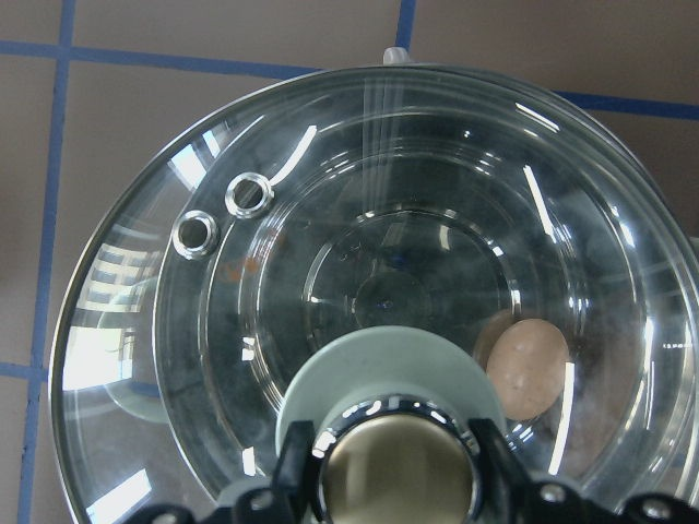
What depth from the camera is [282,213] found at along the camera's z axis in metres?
0.238

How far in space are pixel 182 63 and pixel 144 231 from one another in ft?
0.691

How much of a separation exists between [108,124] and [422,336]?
0.315 m

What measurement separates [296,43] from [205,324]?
0.221 metres

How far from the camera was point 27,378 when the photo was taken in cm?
37.9

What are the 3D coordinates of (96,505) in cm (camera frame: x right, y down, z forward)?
(-9.8, 9.4, 19.0)

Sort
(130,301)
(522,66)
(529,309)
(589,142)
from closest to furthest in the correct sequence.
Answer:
(589,142) < (130,301) < (529,309) < (522,66)

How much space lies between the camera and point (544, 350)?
0.260 metres

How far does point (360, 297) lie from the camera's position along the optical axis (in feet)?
0.922

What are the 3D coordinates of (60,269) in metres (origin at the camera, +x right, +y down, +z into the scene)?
(-0.219, 0.008, 0.374)

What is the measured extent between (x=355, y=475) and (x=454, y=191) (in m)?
0.157

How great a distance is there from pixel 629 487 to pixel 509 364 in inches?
3.11

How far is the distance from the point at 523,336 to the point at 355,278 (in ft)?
0.310

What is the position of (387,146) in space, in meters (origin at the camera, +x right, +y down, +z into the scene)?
(0.014, -0.050, 0.225)

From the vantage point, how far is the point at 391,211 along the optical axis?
26.0 cm

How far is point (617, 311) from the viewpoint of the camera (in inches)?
8.74

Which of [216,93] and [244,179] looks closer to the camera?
[244,179]

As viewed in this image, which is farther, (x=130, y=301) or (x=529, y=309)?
(x=529, y=309)

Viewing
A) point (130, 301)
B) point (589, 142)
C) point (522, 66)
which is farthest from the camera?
point (522, 66)

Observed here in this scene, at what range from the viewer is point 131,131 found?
1.202 ft

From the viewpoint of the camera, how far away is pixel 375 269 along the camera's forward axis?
277 mm

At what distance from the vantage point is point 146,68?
1.194 ft

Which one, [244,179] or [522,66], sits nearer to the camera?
[244,179]
